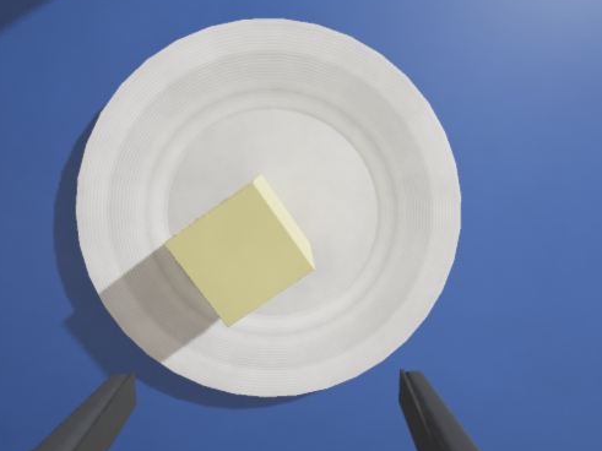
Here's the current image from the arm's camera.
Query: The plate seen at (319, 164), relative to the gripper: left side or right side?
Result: My answer: right.
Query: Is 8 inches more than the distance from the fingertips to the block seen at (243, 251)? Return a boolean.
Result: True
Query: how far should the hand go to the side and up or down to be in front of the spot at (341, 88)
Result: Shift 1.4 inches to the right and 4.1 inches up.
